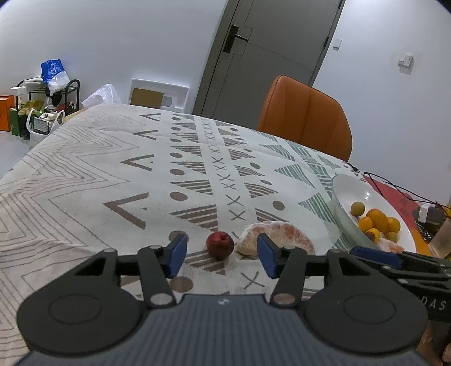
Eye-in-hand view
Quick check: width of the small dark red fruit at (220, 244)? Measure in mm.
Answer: Somewhere near 24mm.
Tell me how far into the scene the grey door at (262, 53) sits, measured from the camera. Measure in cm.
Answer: Its depth is about 135.1cm.
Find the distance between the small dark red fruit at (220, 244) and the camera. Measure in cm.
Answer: That's 17.5cm.
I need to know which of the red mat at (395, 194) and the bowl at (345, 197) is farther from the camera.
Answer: I'd go with the red mat.
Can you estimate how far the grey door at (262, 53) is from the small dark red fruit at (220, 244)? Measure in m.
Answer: That's roughly 1.626m.
